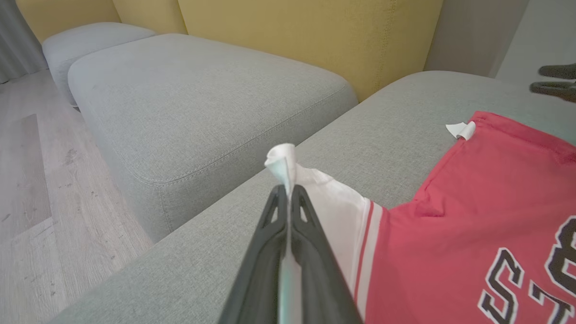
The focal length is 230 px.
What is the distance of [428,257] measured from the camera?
0.568ft

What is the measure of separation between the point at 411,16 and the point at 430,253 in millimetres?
598

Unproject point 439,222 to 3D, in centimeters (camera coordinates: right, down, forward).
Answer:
(12.8, 5.2, 19.3)

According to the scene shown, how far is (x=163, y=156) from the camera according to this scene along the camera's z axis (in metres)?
0.39

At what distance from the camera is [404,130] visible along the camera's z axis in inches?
13.21

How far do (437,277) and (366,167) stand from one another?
0.468ft

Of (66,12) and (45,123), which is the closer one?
(45,123)

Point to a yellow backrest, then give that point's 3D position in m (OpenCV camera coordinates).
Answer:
(316, 35), at (0.080, -0.354, 0.664)

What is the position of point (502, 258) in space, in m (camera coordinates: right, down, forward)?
(0.167, 0.075, 0.170)

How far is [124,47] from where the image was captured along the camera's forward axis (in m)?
0.93

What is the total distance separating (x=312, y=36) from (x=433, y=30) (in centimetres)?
35.3

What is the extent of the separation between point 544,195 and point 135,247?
0.83 m

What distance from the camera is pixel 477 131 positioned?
0.992ft

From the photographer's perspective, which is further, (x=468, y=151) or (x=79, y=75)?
(x=79, y=75)

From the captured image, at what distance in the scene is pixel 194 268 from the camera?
0.21 m

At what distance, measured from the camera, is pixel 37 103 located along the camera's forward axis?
1.54 metres

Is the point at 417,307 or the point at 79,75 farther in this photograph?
the point at 79,75

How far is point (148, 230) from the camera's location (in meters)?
0.41
